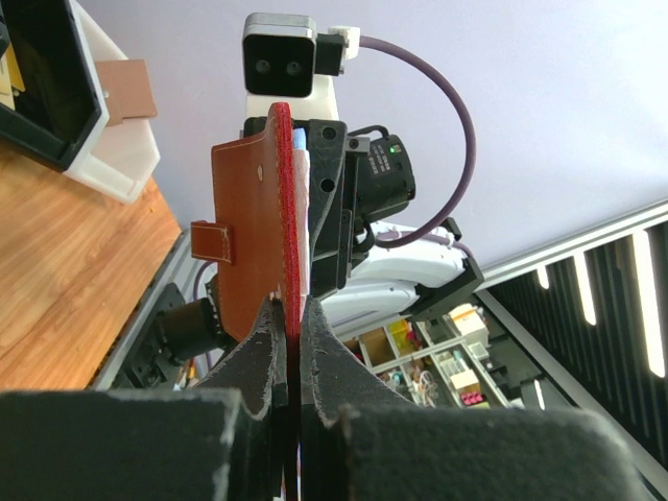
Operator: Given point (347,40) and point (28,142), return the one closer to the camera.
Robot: Point (347,40).
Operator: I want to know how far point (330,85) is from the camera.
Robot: 28.6 cm.
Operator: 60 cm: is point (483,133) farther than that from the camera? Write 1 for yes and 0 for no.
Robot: 1
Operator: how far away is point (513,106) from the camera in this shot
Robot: 77.2 cm.
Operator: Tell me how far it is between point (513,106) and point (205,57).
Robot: 50.8 cm.
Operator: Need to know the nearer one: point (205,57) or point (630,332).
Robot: Point (205,57).
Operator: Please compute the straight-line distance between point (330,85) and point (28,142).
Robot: 25.0 cm.
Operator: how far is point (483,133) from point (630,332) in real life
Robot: 363.1 cm.
